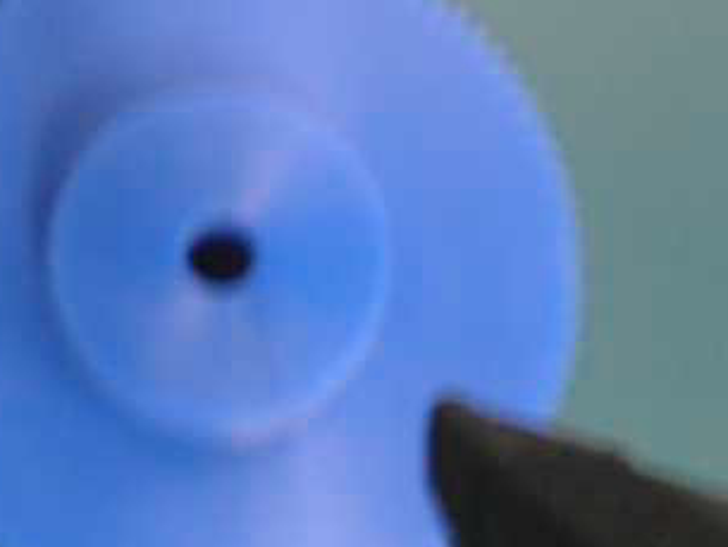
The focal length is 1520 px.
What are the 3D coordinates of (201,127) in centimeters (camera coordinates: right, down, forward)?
(-2.4, -2.2, 22.5)

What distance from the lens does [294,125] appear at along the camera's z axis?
22.7 centimetres

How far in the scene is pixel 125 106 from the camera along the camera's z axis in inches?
8.98

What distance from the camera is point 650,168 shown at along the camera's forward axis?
29.1cm

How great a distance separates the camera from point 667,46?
29.6 cm

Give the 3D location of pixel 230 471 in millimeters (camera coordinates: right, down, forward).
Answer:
(-20, 30, 232)

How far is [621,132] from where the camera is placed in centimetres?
29.1

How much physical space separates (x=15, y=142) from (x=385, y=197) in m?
0.057

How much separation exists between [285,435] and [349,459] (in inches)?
0.42

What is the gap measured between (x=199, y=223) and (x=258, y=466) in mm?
39

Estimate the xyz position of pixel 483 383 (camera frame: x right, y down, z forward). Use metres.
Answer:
(0.019, 0.017, 0.239)

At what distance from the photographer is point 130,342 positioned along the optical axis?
0.729 feet

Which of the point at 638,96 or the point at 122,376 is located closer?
the point at 122,376

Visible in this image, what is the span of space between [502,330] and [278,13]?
2.36 inches

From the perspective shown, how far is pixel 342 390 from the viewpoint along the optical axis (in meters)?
0.233

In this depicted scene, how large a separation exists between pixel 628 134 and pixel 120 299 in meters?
0.113

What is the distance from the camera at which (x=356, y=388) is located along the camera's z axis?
0.768 feet

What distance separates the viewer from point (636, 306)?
286mm

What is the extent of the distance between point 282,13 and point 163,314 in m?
0.050
